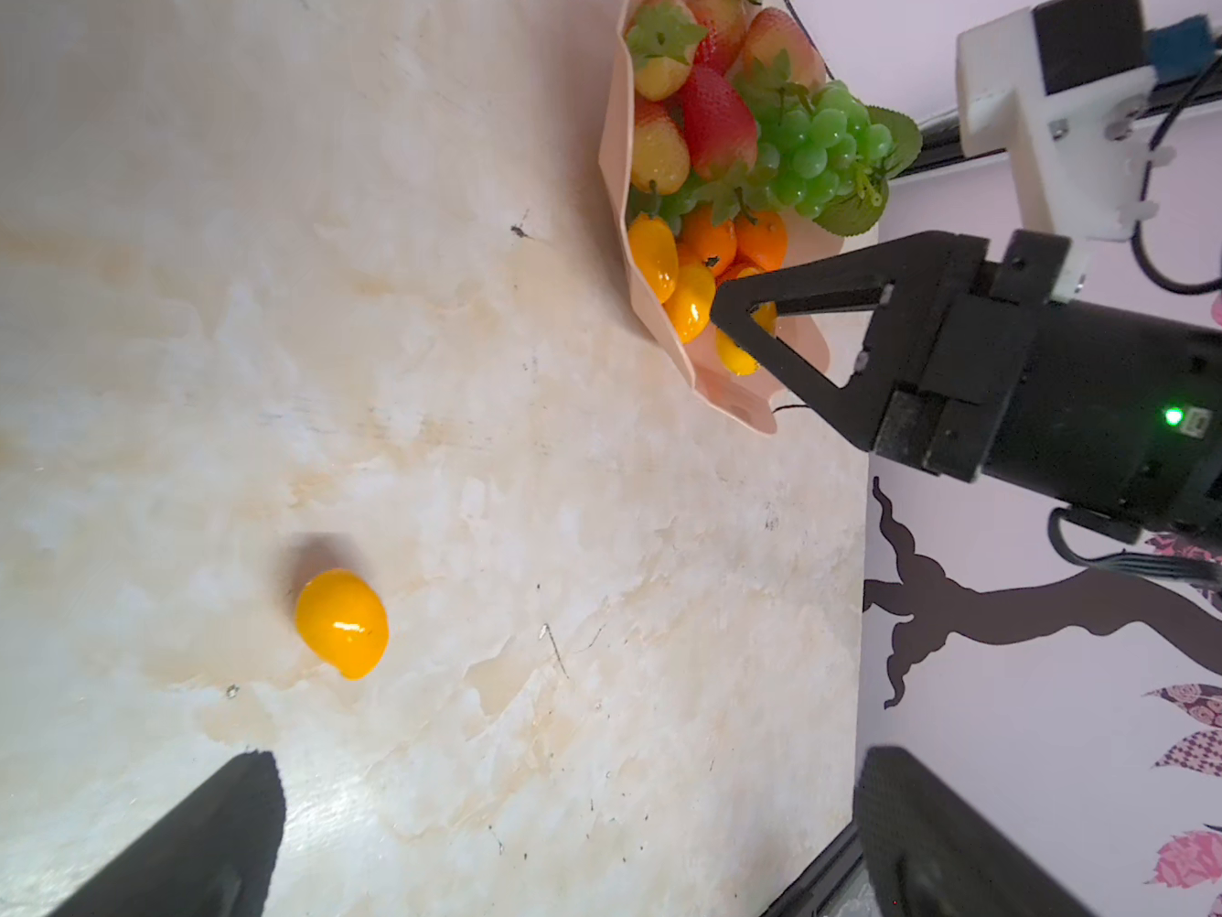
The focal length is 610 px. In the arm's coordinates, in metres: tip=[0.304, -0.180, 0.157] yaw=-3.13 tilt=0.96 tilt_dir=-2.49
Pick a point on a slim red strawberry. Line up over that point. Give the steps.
Slim red strawberry: pixel (716, 115)
Going straight down, the gripper lands at: (213, 633)
Offset right in the picture ≈ 0.203 m
Offset up in the picture ≈ 0.211 m
Picture right, in the arm's axes = (cos(yaw), sin(yaw)) = (cos(-3.13), sin(-3.13)) = (-1.000, -0.012)
Picture up, in the arm's axes = (-sin(yaw), cos(yaw)) = (0.012, -1.000)
Move = offset right × picture right + offset up × picture up = 0.203 × (-1.000, -0.012) + 0.211 × (0.012, -1.000) = (-0.200, -0.213) m
Goal = tip + move = (0.304, -0.180) + (-0.200, -0.213) = (0.104, -0.393) m
Length of the move = √((-0.200)² + (-0.213)²) = 0.292 m
Lined up before the move (within 0.02 m)? 0.292 ≥ 0.02, so no
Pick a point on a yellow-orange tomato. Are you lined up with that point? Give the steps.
Yellow-orange tomato: pixel (649, 233)
Going straight down, the gripper lands at: (213, 633)
Offset right in the picture ≈ 0.171 m
Offset up in the picture ≈ 0.151 m
Picture right, in the arm's axes = (cos(yaw), sin(yaw)) = (cos(-3.13), sin(-3.13)) = (-1.000, -0.012)
Picture up, in the arm's axes = (-sin(yaw), cos(yaw)) = (0.012, -1.000)
Move = offset right × picture right + offset up × picture up = 0.171 × (-1.000, -0.012) + 0.151 × (0.012, -1.000) = (-0.169, -0.153) m
Goal = tip + move = (0.304, -0.180) + (-0.169, -0.153) = (0.135, -0.333) m
Length of the move = √((-0.169)² + (-0.153)²) = 0.228 m
Lined up (within 0.02 m)? 0.228 ≥ 0.02, so no
